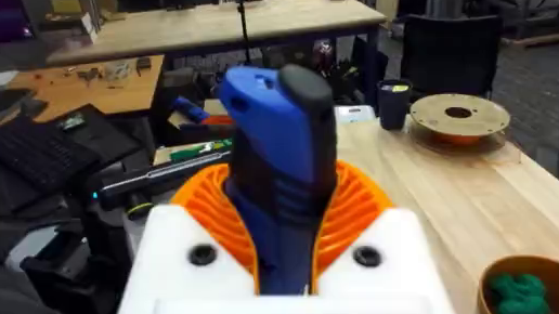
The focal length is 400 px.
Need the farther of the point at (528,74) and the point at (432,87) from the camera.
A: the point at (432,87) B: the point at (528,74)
B: the point at (528,74)

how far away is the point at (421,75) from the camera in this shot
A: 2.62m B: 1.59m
B: 1.59m

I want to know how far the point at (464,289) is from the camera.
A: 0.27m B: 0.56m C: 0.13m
B: 0.56m

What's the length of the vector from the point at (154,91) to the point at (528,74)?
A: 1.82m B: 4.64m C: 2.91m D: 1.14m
C: 2.91m

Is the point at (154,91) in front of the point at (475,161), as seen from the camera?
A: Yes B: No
B: No

